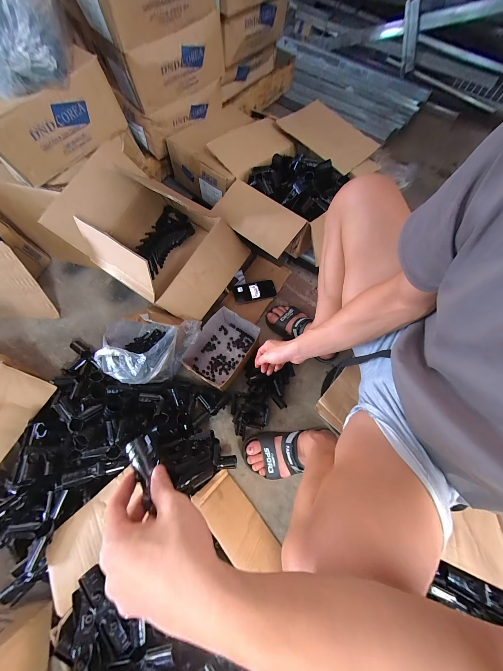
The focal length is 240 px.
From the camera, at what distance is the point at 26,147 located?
1.882ft

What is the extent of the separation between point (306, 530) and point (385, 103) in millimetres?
1788

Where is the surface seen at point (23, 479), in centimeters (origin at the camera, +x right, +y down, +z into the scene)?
(-47.0, 29.8, 48.7)

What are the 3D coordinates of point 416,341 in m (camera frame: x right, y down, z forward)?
(0.272, 0.009, 0.389)

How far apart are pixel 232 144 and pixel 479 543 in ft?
4.113

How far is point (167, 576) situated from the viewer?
17.3cm

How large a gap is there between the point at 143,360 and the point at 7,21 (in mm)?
715

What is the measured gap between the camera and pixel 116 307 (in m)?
0.800

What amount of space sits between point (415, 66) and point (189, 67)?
1.166 metres

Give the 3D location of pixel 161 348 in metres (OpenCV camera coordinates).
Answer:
(-0.228, 0.034, 0.596)

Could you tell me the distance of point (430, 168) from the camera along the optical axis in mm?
1037

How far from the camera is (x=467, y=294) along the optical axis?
236 mm

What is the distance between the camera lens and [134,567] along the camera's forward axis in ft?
0.595

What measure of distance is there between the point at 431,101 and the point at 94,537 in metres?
2.023

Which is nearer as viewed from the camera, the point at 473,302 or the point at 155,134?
the point at 473,302

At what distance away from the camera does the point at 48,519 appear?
48.9cm

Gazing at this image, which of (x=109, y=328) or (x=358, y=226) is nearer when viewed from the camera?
(x=358, y=226)

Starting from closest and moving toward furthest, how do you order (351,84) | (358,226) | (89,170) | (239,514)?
(358,226) < (239,514) < (89,170) < (351,84)

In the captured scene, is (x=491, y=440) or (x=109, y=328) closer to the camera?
(x=491, y=440)

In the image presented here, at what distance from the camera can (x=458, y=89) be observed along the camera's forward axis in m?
1.173

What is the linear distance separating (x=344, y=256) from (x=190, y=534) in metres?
0.489

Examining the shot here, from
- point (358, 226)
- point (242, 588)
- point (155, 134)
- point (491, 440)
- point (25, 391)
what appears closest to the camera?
point (242, 588)

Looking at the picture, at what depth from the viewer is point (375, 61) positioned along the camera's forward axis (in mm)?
1224
